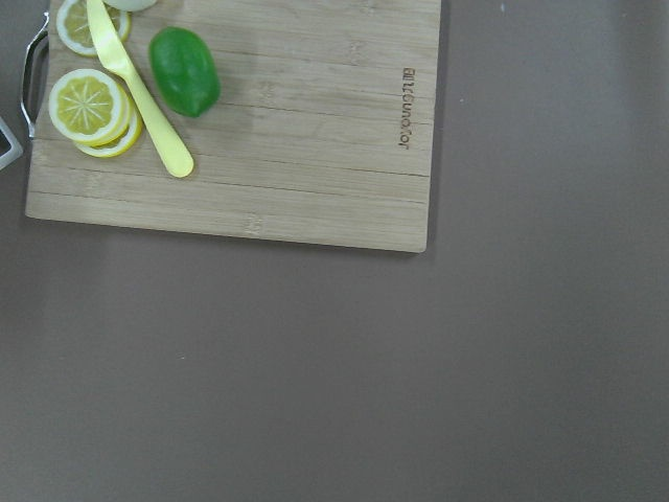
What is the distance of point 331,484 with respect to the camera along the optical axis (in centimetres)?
40.7

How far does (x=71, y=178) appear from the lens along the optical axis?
0.401 m

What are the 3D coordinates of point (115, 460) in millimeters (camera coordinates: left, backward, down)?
(182, -401, 171)

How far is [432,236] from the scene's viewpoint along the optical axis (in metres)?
0.422

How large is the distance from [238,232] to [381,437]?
0.210 meters

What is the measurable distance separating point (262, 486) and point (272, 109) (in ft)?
1.040

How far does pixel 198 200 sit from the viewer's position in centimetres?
40.5

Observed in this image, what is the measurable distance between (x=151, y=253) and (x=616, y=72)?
1.449 ft

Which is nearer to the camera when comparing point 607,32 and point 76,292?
point 76,292

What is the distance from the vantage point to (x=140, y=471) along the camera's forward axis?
0.402m

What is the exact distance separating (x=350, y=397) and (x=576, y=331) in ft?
0.672

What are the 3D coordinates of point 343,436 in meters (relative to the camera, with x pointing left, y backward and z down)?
(-0.007, -0.410, 0.154)

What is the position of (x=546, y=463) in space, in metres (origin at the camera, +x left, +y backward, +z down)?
(-0.181, -0.416, 0.180)

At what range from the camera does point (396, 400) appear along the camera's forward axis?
413 millimetres

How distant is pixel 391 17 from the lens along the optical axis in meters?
0.422

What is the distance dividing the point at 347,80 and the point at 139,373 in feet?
0.998

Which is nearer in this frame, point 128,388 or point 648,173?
point 128,388

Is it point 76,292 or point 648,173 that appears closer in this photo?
point 76,292

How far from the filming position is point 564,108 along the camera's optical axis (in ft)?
1.421

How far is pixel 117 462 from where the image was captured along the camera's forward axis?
0.401 metres

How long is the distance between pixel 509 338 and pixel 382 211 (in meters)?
0.155
